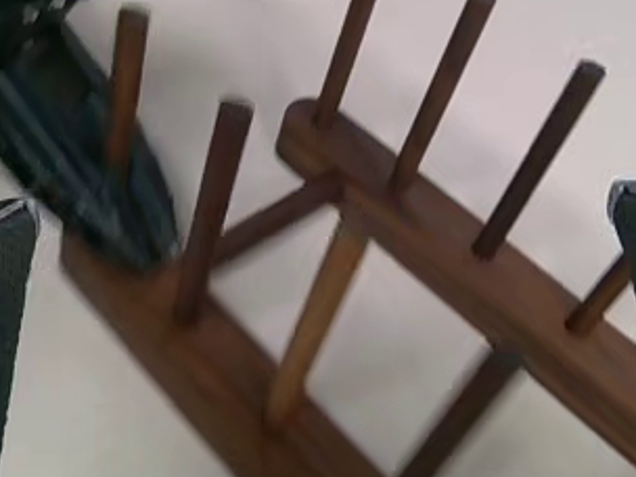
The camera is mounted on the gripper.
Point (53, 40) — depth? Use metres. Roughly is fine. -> In camera coordinates, point (53, 40) has a depth of 0.22 metres.
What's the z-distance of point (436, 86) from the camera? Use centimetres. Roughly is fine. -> Seen from the camera, point (436, 86) lies at a depth of 26 centimetres.
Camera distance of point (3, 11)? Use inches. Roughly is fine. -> From where the picture was taken, point (3, 11) is about 8 inches away.
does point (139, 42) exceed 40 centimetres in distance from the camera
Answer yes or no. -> No.
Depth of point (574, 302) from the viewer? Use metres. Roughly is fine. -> The z-distance from the camera to point (574, 302) is 0.26 metres.
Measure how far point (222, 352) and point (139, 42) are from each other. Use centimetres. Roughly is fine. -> Between point (222, 352) and point (139, 42), the distance is 9 centimetres.
